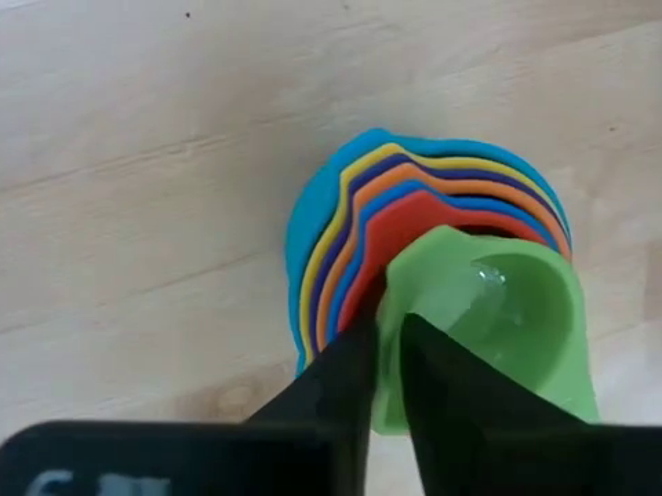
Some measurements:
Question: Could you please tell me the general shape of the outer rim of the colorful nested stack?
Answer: Rounded, roughly circular

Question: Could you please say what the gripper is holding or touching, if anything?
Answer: The gripper appears to be gripping the side of the green cup.

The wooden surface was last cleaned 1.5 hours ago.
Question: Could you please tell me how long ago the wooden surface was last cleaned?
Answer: The wooden surface was last cleaned 1.5 hours ago.

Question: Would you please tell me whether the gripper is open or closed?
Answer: Partly closed

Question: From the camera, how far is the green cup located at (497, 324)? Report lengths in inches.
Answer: 5.3

